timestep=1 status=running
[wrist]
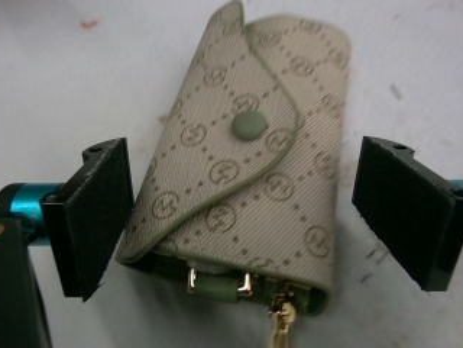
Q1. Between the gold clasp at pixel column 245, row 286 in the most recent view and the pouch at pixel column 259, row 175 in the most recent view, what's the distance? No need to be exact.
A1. 3 cm

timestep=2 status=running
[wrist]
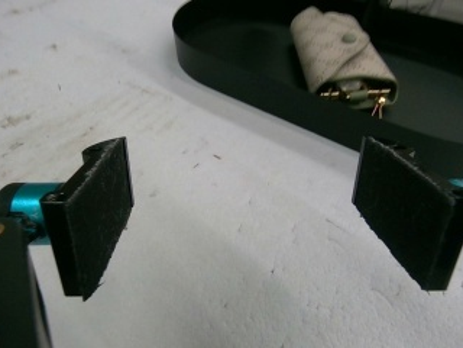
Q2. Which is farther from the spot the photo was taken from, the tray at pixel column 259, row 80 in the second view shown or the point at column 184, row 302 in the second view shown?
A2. the tray at pixel column 259, row 80 in the second view shown

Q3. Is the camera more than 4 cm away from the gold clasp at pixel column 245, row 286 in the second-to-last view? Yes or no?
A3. yes

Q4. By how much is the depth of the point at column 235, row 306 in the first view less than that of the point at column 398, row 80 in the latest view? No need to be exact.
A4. 16 cm

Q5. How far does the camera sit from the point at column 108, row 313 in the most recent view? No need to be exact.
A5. 14 cm

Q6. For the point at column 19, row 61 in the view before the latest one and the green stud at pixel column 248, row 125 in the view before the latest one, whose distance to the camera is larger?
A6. the point at column 19, row 61 in the view before the latest one

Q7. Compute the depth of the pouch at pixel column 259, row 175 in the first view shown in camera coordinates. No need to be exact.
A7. 9 cm

